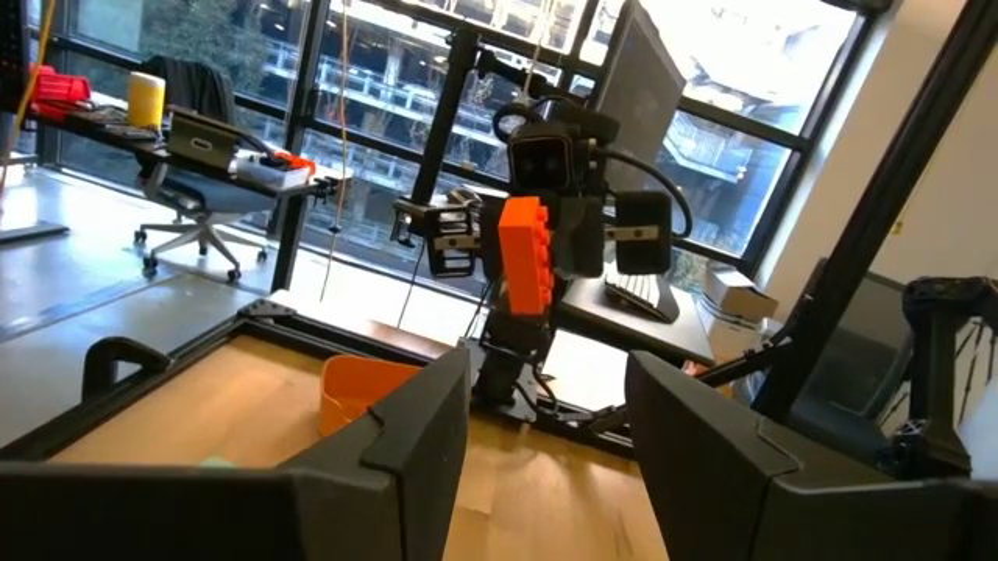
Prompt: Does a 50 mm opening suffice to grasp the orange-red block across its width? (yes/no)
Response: yes

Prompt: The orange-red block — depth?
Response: 289 mm

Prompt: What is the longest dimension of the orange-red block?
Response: 72 mm

